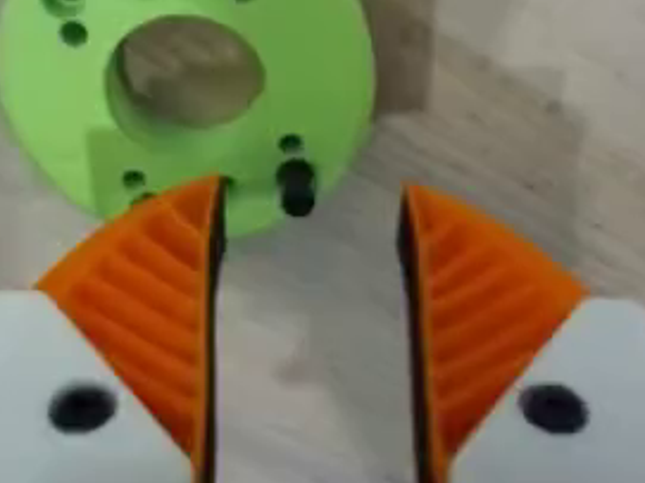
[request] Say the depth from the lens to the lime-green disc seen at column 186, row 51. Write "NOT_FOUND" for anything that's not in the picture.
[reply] around 21.3 cm
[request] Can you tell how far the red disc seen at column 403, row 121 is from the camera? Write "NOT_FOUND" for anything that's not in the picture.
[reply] NOT_FOUND
